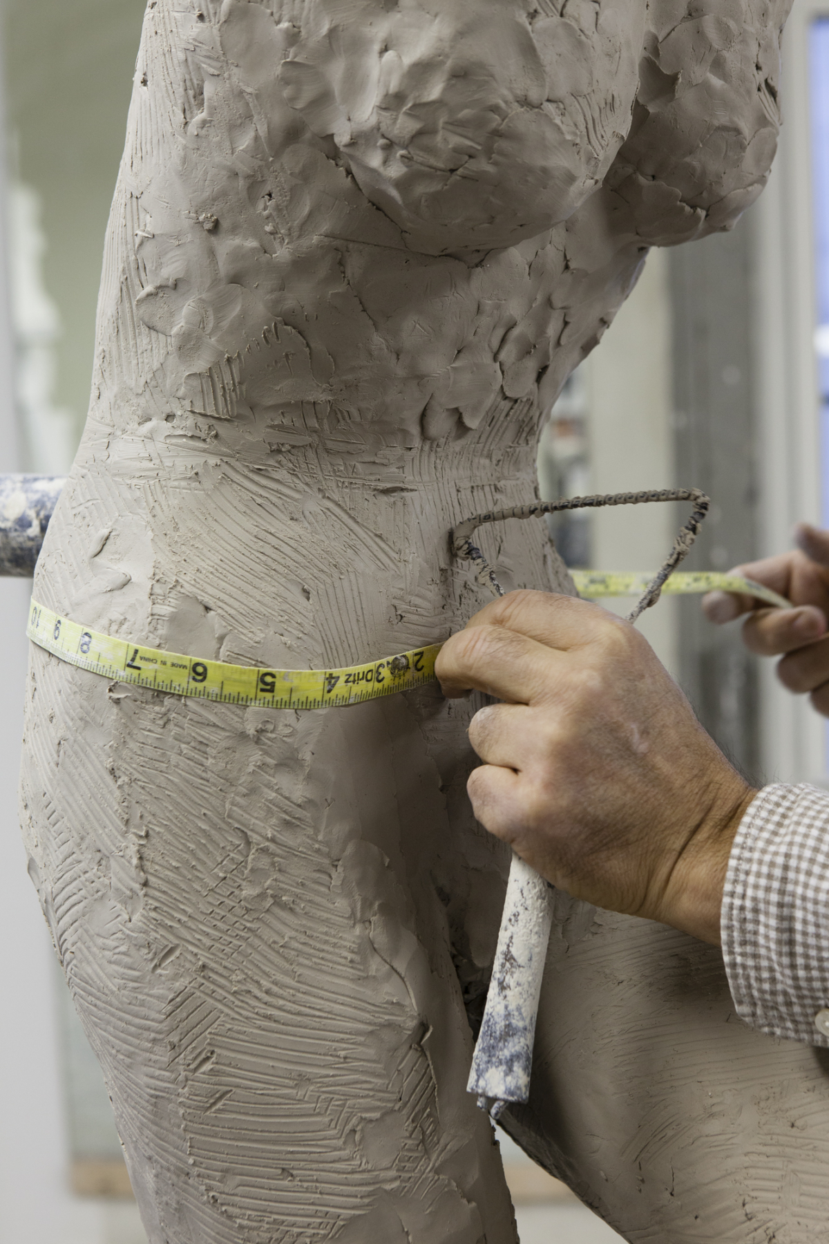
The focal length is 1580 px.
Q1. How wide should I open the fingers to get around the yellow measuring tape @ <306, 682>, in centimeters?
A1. 1.5cm

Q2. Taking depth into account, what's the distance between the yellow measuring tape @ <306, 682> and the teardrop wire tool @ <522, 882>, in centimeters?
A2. 11.4cm

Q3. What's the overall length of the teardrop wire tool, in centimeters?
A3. 23.7cm

